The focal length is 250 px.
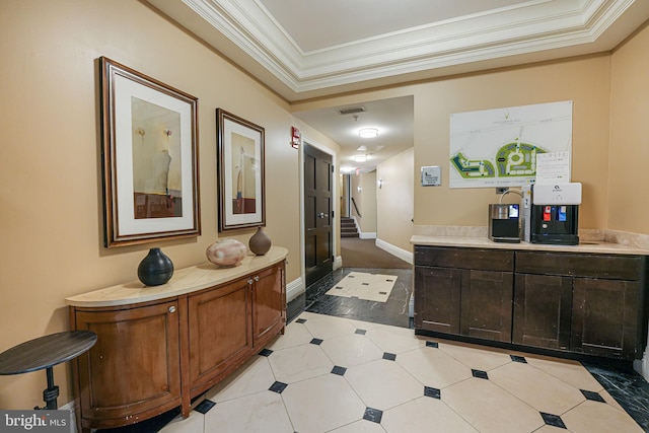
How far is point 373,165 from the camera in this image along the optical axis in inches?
319

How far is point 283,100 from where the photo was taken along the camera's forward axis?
3.38 metres

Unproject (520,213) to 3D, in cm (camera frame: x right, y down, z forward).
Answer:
(189, -3, 239)

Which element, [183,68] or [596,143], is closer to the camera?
[183,68]

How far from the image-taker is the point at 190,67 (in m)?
2.08

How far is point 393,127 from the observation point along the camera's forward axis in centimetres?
411

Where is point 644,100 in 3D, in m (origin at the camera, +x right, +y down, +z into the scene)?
(2.57, -0.93, 1.99)

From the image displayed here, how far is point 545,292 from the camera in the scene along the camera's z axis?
2109 millimetres

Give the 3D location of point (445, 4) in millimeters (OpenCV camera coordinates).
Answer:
(1088, -1903, 2229)

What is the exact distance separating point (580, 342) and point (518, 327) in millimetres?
419

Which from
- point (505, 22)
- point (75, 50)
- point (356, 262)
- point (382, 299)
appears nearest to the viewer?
point (75, 50)

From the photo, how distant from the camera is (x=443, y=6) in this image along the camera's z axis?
2.25 metres

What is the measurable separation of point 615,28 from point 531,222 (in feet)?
5.56

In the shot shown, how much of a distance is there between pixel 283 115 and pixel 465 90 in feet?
7.26

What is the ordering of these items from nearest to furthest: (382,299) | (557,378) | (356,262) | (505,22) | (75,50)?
(75,50) → (557,378) → (505,22) → (382,299) → (356,262)

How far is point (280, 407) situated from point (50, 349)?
50.0 inches

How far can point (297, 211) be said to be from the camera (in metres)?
3.76

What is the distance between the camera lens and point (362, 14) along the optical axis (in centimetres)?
235

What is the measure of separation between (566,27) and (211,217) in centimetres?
358

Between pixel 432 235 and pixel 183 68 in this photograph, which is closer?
pixel 183 68

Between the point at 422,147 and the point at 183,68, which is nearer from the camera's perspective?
the point at 183,68

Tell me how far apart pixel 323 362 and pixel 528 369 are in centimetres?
166

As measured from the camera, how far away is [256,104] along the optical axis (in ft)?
9.37
